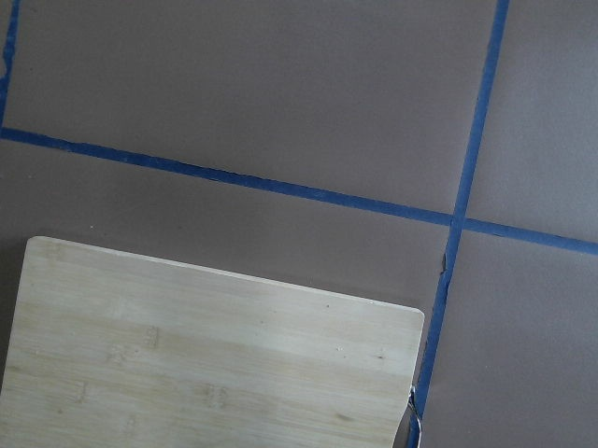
Prompt: Between the wooden cutting board at (187, 355) and the spot at (424, 34), what's the distance? (Unit: centimeters)
Response: ~34.0cm.

Prompt: the wooden cutting board at (187, 355) further than 70cm from cam
Yes or no?
Response: No.

Prompt: Range to the spot at (92, 413)? (Unit: centimeters)
Response: ~35.8cm.

Prompt: is the spot at (43, 136) further away than 59cm from cam
Yes or no?
Response: No.

